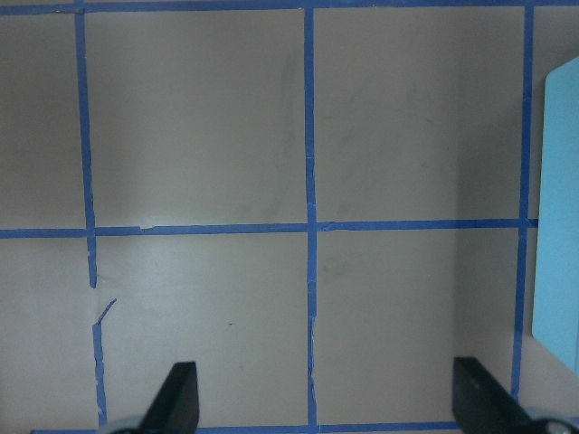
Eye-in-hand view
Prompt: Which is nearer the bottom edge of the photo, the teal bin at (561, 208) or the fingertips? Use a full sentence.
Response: The fingertips are nearer the bottom of the photo than the teal bin at (561, 208).

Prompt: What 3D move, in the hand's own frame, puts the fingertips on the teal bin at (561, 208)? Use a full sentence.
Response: The move that takes the tool tip to the teal bin at (561, 208), in its own frame, is 10.3 inches to the right, 1.7 inches up and 10.5 inches forward.

